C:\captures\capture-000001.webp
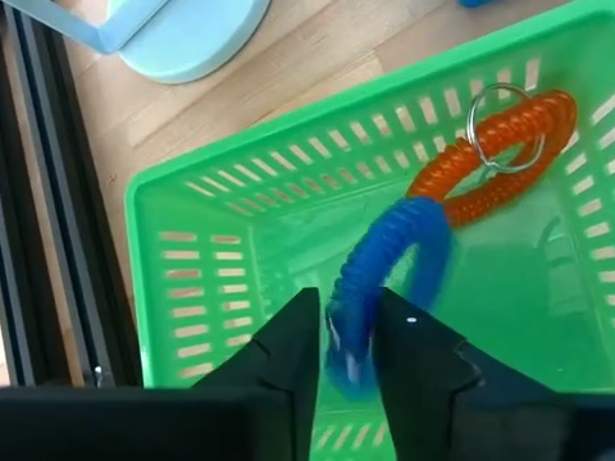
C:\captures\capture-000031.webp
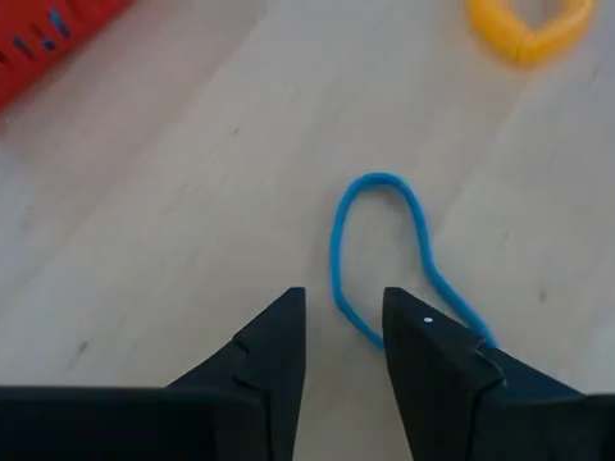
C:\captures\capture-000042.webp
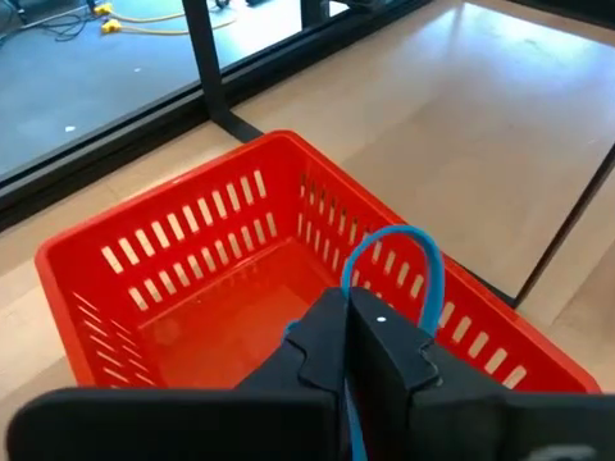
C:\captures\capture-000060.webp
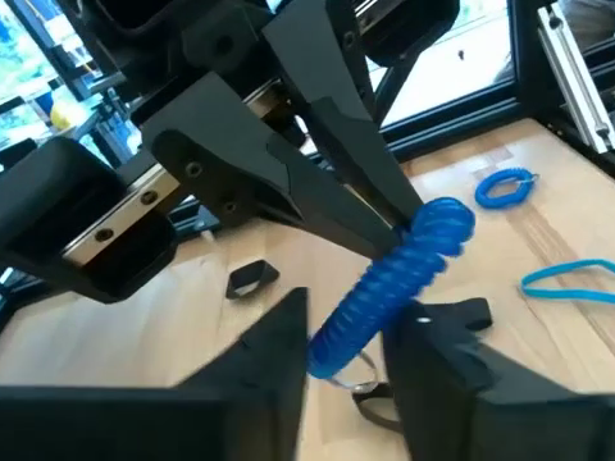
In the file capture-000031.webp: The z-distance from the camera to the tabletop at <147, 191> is 13.0 cm.
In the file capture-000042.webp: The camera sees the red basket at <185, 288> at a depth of 19.2 cm.
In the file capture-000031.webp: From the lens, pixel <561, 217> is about 12.2 cm away.
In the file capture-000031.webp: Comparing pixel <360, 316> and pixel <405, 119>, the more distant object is pixel <405, 119>.
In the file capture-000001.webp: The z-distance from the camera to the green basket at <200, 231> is 16.4 cm.
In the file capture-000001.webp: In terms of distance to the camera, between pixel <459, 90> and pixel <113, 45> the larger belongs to pixel <113, 45>.
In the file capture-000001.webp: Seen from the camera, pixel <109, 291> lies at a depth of 21.2 cm.
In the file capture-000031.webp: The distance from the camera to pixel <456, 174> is 12.8 cm.
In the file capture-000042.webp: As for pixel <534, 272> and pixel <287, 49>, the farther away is pixel <287, 49>.
